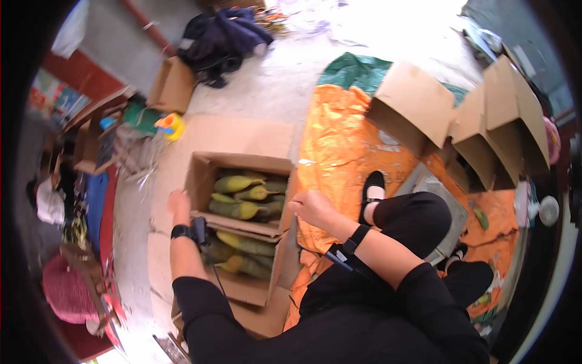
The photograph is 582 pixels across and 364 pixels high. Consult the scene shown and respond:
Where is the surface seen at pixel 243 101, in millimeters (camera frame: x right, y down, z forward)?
(-289, -410, 866)

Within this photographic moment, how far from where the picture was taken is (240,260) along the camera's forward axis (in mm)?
581

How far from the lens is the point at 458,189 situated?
0.727 meters

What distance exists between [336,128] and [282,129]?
0.243 m

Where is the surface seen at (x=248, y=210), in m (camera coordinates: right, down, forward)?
(-0.172, 0.097, 0.602)

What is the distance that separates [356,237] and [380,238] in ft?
0.149

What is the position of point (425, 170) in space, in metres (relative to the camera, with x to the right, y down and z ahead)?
(0.540, -0.048, 0.672)

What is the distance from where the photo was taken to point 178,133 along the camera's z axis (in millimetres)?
857

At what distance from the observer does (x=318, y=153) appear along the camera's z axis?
78.8 cm

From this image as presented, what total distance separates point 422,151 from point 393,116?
22.7 centimetres

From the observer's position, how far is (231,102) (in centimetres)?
87.4

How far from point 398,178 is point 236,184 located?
2.206 feet

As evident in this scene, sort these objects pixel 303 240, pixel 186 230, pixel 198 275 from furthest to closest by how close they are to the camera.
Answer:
pixel 303 240, pixel 186 230, pixel 198 275

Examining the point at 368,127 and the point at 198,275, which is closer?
the point at 198,275

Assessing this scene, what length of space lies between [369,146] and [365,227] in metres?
0.536

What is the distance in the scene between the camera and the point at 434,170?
0.754 m

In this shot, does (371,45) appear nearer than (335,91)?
No

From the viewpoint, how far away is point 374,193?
0.689m

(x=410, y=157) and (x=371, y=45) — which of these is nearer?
(x=410, y=157)

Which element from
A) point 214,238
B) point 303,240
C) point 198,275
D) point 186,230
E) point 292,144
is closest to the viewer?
point 198,275

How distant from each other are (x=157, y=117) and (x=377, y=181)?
1300mm

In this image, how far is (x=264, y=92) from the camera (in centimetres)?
86.4

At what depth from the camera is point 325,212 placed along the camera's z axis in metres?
0.357
